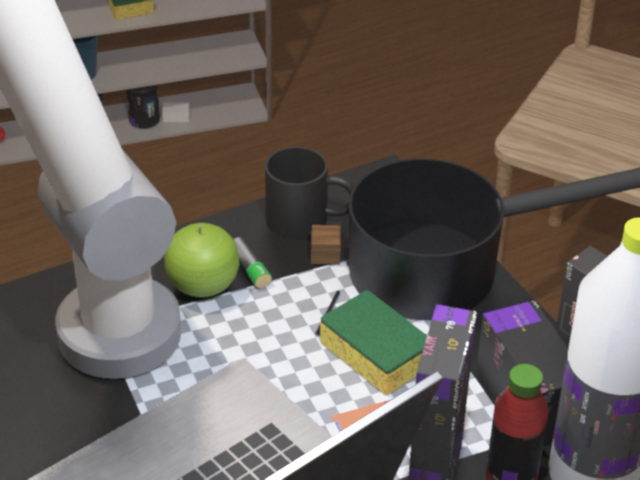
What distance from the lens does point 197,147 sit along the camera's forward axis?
3.393m

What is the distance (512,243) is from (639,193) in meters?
0.623

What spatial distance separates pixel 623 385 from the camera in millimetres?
1285

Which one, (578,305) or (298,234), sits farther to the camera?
(298,234)

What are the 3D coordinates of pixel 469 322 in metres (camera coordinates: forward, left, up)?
(1.319, -0.136, -0.075)

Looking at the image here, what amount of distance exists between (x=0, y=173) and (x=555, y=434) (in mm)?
2171

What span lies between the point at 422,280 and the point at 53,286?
0.414 meters

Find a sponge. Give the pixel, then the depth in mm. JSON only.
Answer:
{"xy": [374, 341], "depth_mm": 1507}

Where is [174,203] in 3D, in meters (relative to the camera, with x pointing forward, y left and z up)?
(3.235, 0.324, 0.081)

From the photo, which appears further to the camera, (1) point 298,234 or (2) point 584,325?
(1) point 298,234

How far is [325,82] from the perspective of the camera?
3.602m

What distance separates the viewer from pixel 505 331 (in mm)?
1457

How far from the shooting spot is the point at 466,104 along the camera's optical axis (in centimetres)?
353.7

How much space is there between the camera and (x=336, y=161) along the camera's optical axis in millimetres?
3358

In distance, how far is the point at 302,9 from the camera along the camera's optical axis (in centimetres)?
386.0

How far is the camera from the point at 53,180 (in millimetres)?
1371

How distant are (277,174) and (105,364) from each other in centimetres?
33.8

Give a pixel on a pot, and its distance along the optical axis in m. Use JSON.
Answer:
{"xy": [442, 224], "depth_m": 1.701}

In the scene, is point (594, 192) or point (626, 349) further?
point (594, 192)
